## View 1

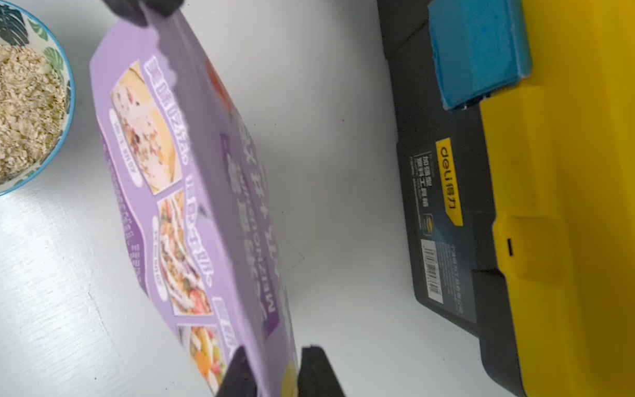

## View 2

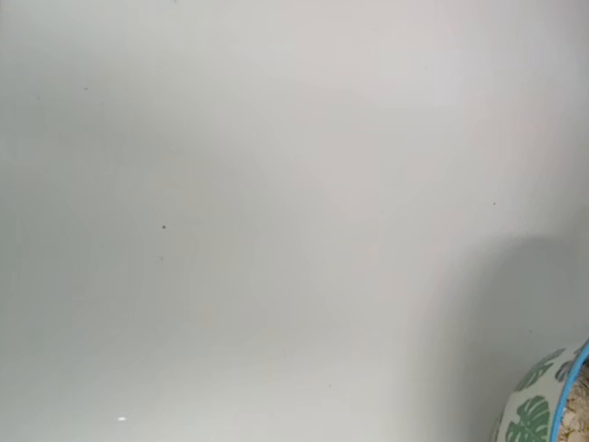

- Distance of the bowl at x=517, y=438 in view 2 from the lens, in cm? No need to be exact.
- 20 centimetres
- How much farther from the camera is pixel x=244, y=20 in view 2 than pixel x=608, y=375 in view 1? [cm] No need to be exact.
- 5 centimetres
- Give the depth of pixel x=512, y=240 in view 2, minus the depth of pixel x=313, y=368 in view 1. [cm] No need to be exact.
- 18 centimetres
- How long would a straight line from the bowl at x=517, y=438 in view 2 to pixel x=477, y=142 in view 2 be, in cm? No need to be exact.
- 12 centimetres
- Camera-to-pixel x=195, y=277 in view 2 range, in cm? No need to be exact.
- 19 centimetres
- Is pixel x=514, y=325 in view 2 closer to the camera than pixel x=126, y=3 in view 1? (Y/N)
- N
